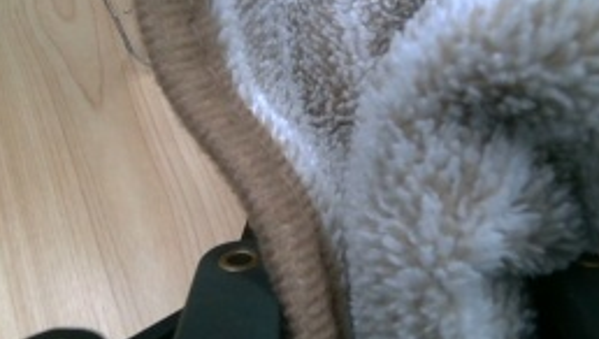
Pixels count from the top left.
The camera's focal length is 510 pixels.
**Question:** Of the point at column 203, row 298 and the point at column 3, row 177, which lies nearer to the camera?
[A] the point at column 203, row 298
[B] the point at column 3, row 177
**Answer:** A

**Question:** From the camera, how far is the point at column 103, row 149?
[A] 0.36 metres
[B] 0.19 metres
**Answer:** B

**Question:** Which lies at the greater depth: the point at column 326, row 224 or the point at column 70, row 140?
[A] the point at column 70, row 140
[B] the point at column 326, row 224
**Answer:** A

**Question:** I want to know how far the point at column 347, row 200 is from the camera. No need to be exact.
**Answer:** 0.07 metres

